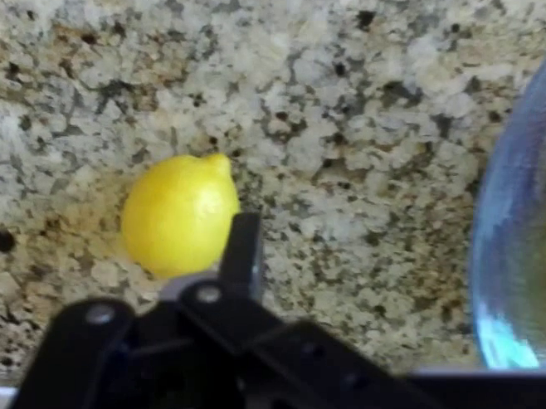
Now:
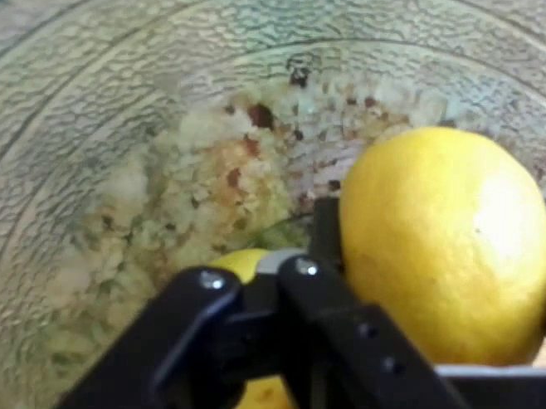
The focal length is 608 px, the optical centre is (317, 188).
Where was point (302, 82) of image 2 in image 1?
out of view
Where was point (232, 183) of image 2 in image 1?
out of view
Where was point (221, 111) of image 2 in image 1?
out of view
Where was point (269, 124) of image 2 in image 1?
out of view
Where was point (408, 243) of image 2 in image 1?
out of view
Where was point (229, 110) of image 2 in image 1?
out of view
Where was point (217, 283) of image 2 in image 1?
on the gripper
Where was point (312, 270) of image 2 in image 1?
on the gripper
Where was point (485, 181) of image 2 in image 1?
out of view
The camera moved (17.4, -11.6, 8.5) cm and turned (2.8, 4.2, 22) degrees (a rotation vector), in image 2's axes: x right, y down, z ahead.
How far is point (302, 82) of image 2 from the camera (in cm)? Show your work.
In image 1: out of view, so can't triangulate
Depth by eye ≈ 23.0 cm
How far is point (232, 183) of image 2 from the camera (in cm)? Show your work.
In image 1: out of view, so can't triangulate
Depth by eye ≈ 23.7 cm
